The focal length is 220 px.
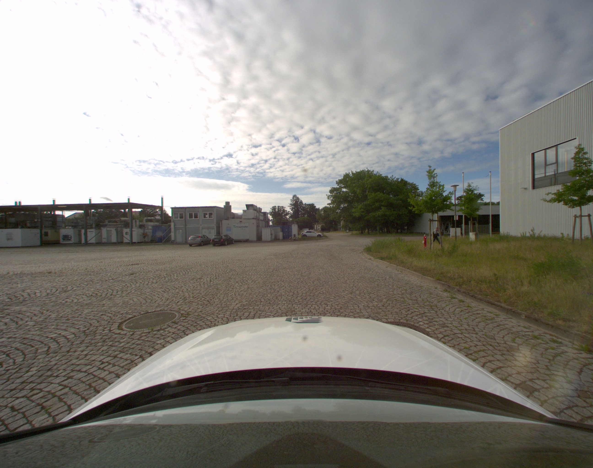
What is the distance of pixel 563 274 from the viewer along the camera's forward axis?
576 cm

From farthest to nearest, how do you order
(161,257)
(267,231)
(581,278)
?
1. (267,231)
2. (161,257)
3. (581,278)

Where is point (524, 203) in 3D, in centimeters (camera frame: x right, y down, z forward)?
(2671, -346, 2642)

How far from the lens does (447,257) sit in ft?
34.9

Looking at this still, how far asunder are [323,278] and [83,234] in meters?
51.0

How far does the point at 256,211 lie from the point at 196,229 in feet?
33.3

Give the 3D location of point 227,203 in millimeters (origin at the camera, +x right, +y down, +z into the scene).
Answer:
(-11878, -4766, 36301)

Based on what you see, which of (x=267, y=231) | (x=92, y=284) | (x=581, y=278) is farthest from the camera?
(x=267, y=231)

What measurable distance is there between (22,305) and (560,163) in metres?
39.2

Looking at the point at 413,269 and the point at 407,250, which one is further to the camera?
the point at 407,250

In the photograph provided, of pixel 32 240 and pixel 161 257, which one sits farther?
pixel 32 240

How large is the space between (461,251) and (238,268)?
40.8ft

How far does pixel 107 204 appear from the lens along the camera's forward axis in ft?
121

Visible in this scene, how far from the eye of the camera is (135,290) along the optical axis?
19.3 feet

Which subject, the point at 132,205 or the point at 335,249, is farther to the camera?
the point at 132,205

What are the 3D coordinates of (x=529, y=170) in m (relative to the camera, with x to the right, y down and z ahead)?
(26.58, -7.08, 25.72)

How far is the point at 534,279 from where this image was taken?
19.0 ft

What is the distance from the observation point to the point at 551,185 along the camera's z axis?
23644 millimetres

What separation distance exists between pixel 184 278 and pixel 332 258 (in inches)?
317

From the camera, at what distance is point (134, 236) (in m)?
39.1

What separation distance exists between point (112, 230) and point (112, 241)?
207cm

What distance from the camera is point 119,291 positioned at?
227 inches

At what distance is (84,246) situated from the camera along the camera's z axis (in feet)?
118
